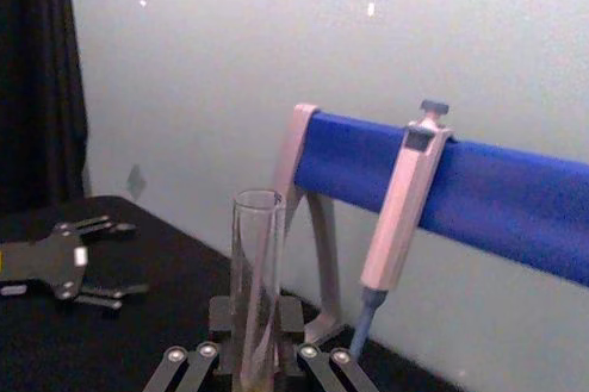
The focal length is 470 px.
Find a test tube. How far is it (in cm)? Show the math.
Position in the image: (258, 210)
Edge pixels: (230, 296), (278, 297)
Span in pixels = √((278 − 230)² + (297 − 296)²) = 48 px
Real span ≈ 1.4 cm
Distance = focal length × real span / span in pixels = 470 × 1.4 / 48 = 13.7 cm
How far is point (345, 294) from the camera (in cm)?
56.0
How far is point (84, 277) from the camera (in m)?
0.41
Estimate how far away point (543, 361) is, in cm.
40.8
